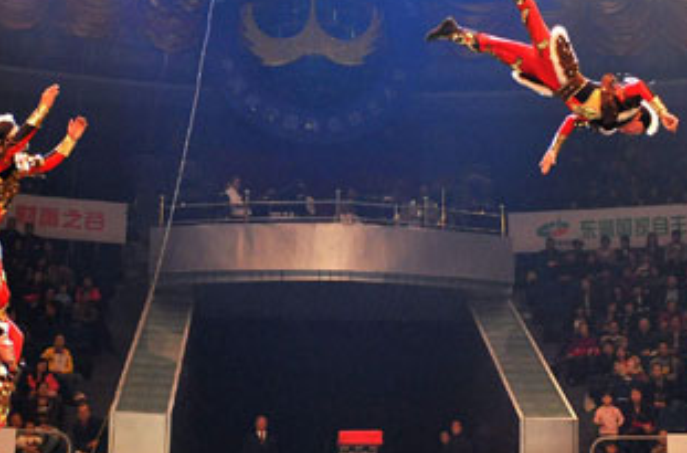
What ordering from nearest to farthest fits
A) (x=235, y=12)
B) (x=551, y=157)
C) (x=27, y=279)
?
1. (x=551, y=157)
2. (x=27, y=279)
3. (x=235, y=12)

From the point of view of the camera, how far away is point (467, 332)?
18.3 meters

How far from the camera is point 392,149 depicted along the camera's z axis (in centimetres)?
2312

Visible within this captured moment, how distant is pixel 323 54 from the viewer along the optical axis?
68.2 ft

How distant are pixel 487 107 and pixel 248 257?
852 cm

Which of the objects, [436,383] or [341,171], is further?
[341,171]

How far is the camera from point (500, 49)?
24.1 ft

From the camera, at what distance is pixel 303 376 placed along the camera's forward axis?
1866 cm

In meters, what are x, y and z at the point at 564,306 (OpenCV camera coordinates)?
(3.74, 1.35, 18.24)

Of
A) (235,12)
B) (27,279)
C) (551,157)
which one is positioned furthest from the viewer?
(235,12)

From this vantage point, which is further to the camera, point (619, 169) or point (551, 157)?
point (619, 169)

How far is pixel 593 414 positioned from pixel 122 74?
39.1 feet

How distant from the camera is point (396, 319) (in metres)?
19.3

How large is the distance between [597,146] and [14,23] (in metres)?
11.8

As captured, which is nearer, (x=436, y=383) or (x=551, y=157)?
(x=551, y=157)

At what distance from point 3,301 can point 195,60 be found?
14.6m

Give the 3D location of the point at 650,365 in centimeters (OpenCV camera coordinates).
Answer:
(445, 202, 1555)

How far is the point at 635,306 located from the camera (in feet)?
56.1

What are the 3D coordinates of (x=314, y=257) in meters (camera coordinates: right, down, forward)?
(-0.42, 0.46, 16.39)

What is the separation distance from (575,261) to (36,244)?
29.9ft

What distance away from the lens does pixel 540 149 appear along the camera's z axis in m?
23.5

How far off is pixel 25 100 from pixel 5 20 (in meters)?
3.39

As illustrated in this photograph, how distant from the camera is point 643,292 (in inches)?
686
